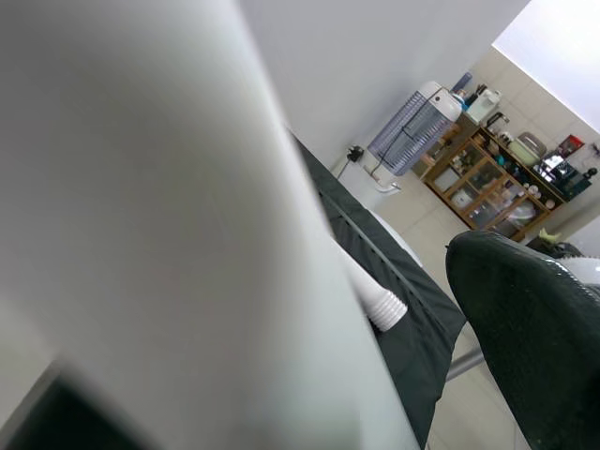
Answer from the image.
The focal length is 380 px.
### Find out if the point at [399, 29] is farther than 2000 millimeters from the camera
no

### Guess how far the point at [226, 361] is from the lens. In mm, please.
78

### Checking: how far is the point at [263, 354] from my camera right now in mm?
78

